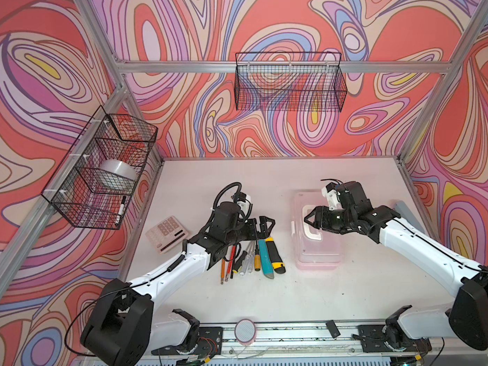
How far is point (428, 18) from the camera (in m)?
0.83
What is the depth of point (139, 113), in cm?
105.6
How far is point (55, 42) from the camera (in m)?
0.68
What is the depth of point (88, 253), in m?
0.79
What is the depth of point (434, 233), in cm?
102.9
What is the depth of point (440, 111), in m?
1.01
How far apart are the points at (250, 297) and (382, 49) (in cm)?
97.2
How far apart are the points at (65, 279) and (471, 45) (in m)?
1.44
